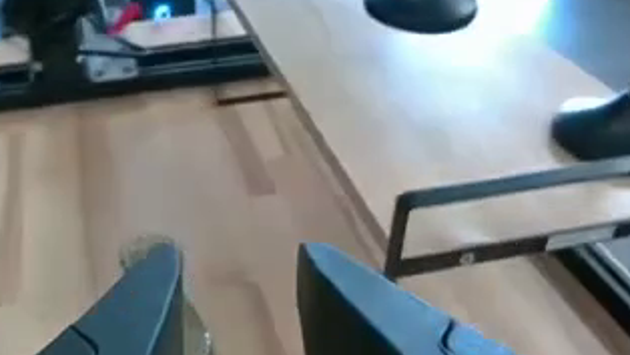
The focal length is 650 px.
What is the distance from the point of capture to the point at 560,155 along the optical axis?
38.7 cm

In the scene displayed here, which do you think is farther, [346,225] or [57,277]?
[346,225]

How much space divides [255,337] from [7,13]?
0.436 meters

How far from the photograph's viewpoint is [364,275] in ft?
0.306

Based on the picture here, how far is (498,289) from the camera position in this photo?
507 mm

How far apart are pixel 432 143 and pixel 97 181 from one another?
32.1 cm

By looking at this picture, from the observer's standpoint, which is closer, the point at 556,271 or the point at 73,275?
the point at 73,275

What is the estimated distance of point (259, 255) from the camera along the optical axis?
0.513 meters

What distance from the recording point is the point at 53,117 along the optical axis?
2.127 feet

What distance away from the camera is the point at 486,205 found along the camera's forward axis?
1.135 feet

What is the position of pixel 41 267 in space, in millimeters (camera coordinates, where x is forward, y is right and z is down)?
(480, -212, 71)

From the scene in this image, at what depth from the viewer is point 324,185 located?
1.941ft

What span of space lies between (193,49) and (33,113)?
201 millimetres

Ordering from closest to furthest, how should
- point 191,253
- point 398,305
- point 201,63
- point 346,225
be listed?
point 398,305
point 191,253
point 346,225
point 201,63

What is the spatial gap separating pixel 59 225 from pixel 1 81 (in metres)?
0.248

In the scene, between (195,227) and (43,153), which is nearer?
(195,227)

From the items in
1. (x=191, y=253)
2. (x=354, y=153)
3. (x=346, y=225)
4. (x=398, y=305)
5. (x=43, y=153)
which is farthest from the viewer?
(x=43, y=153)

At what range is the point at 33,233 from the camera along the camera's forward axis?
50.8 centimetres

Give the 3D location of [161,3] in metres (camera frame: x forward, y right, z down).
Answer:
(2.248, -0.544, -0.621)

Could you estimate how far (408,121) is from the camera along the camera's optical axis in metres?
0.407

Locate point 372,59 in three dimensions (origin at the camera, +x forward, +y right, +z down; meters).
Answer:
(0.470, 0.038, -0.083)

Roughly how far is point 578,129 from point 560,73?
8.9 cm
